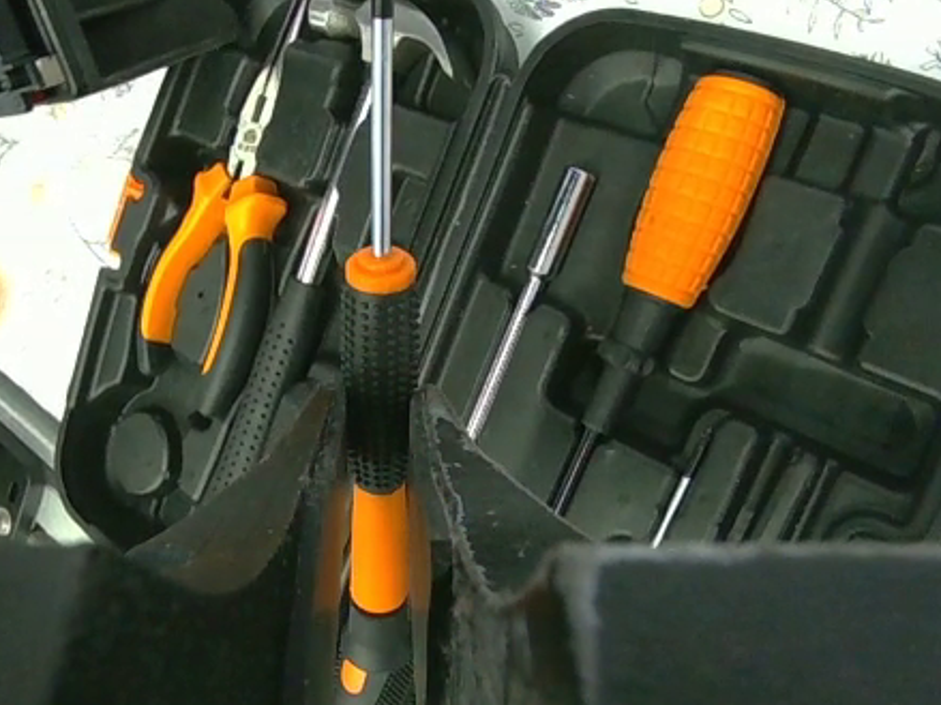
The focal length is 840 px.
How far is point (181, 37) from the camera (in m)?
0.308
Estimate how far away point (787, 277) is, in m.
0.216
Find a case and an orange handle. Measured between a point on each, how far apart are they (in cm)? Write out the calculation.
Case: at (830, 388), depth ≈ 20.8 cm
Orange handle: at (714, 153), depth ≈ 22.2 cm
Gap across the image ≈ 6.6 cm
Depth gap = 22.2 - 20.8 = 1.4 cm
Distance = √(gap across the image² + depth gap²) = √(6.6² + 1.4²) = 6.7 cm
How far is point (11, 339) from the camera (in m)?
0.442
